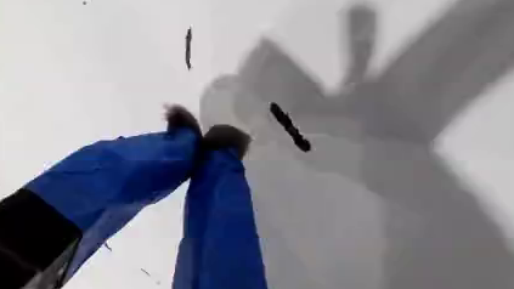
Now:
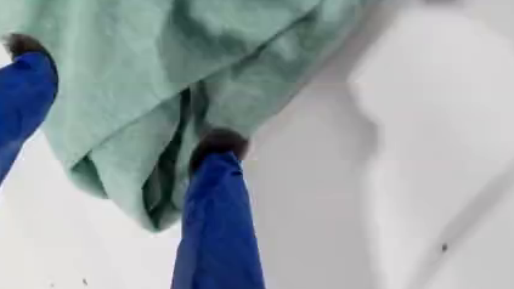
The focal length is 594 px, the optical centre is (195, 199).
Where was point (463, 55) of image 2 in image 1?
out of view
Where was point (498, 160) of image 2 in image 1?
out of view
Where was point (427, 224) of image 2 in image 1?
out of view
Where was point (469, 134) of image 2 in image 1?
out of view
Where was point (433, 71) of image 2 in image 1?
out of view
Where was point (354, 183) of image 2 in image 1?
out of view
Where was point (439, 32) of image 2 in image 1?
out of view
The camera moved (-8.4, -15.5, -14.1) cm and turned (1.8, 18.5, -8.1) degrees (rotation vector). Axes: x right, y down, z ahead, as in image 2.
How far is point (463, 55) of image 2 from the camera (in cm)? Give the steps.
Match in image 1: out of view, so can't triangulate
Estimated depth ≈ 21.1 cm
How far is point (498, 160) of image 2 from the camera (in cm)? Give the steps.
Match in image 1: out of view, so can't triangulate
Estimated depth ≈ 21.4 cm
